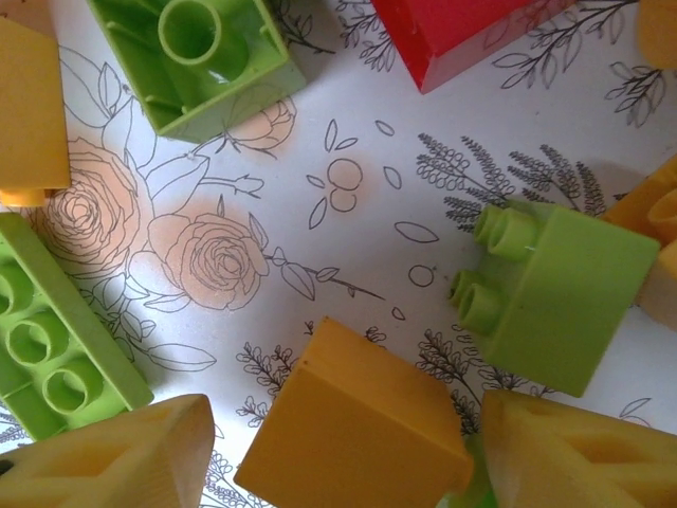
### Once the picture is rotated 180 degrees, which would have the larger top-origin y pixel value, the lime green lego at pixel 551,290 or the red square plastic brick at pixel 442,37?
the red square plastic brick

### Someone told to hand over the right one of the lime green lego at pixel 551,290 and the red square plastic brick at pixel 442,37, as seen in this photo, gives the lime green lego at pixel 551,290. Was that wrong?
no

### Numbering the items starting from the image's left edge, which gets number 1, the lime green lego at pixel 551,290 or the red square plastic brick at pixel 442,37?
the red square plastic brick

